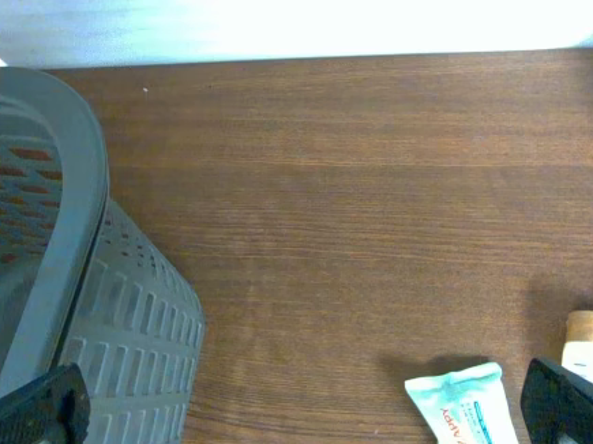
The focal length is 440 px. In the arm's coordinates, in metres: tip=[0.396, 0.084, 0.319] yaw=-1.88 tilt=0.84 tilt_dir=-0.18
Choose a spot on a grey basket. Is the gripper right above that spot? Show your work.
Grey basket: pixel (2, 233)
Where the gripper would land: (358, 401)
Error right in the picture ≈ -0.332 m
Error up in the picture ≈ 0.144 m
Picture right, in the arm's axes = (cos(yaw), sin(yaw)) = (cos(-1.88), sin(-1.88)) = (-0.304, -0.953)
Picture up, in the arm's axes = (-sin(yaw), cos(yaw)) = (0.953, -0.304)
Move = error right · picture right + error up · picture up = -0.332 · (-0.304, -0.953) + 0.144 · (0.953, -0.304) = (0.238, 0.273) m
New position = tip + move = (0.396, 0.084) + (0.238, 0.273) = (0.634, 0.357) m
Length of the move = √(0.238² + 0.273²) = 0.362 m
Lined up (within 0.02 m)? 0.362 ≥ 0.02, so no
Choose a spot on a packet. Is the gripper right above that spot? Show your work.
Packet: pixel (460, 398)
Where the gripper would land: (358, 401)
Error right in the picture ≈ 0.084 m
Error up in the picture ≈ 0.003 m
Picture right, in the arm's axes = (cos(yaw), sin(yaw)) = (cos(-1.88), sin(-1.88)) = (-0.304, -0.953)
Picture up, in the arm's axes = (-sin(yaw), cos(yaw)) = (0.953, -0.304)
Move = error right · picture right + error up · picture up = 0.084 · (-0.304, -0.953) + 0.003 · (0.953, -0.304) = (-0.023, -0.081) m
New position = tip + move = (0.396, 0.084) + (-0.023, -0.081) = (0.373, 0.003) m
Length of the move = √((-0.023)² + (-0.081)²) = 0.084 m
Lined up (within 0.02 m)? 0.084 ≥ 0.02, so no
